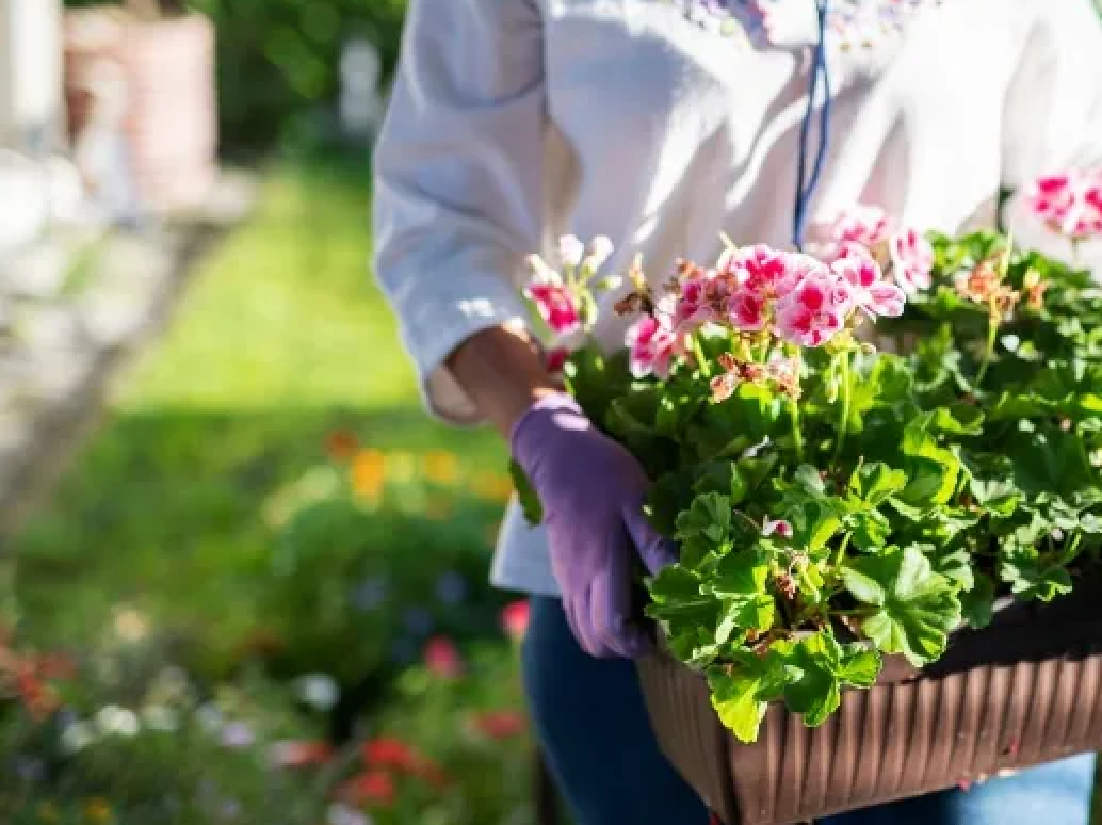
* **depth reading for the purple gardening glove:** 1.83 meters
* **the geranium plant z distance from camera:** 1.89 meters
* **the green leaf at x=904, y=604/the pink and white flower cluster at x=1077, y=203 closer to camera:** the green leaf
* **measured depth of the spot at x=776, y=45:** 2.02 meters
* **the spot at x=789, y=320 depth from viewpoint:** 1.77 meters
* **camera-to-spot at x=698, y=3 distance:** 2.01 meters
* **depth to the spot at x=1094, y=94:** 2.15 meters
* **estimated 3D distance, the geranium plant at x=996, y=435 to the purple gardening glove at x=591, y=523:** 0.27 meters
